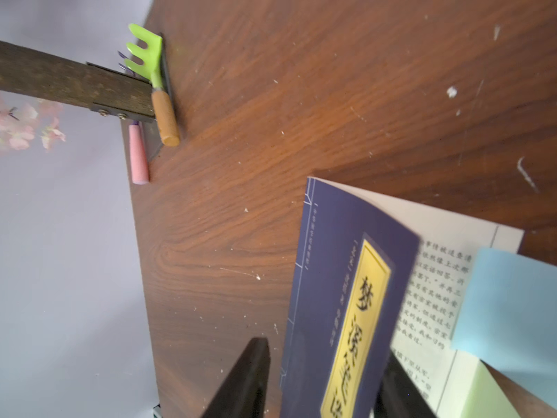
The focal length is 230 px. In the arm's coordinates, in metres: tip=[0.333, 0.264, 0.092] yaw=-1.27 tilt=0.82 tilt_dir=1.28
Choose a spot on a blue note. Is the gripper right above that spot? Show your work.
Blue note: pixel (551, 311)
Where the gripper would land: (385, 291)
Gap right in the picture ≈ 0.074 m
Gap up in the picture ≈ 0.010 m (measured parallel to the ground, though from here the point appears below the landing spot)
Picture right, in the arm's axes = (cos(yaw), sin(yaw)) = (cos(-1.27), sin(-1.27)) = (0.296, -0.955)
Picture up, in the arm's axes = (-sin(yaw), cos(yaw)) = (0.955, 0.296)
Move = gap right × picture right + gap up × picture up = 0.074 × (0.296, -0.955) + 0.010 × (0.955, 0.296) = (0.031, -0.068) m
New position = tip + move = (0.333, 0.264) + (0.031, -0.068) = (0.364, 0.196) m
Distance to move = √(0.031² + (-0.068)²) = 0.075 m
Lined up (within 0.02 m)? 0.075 ≥ 0.02, so no
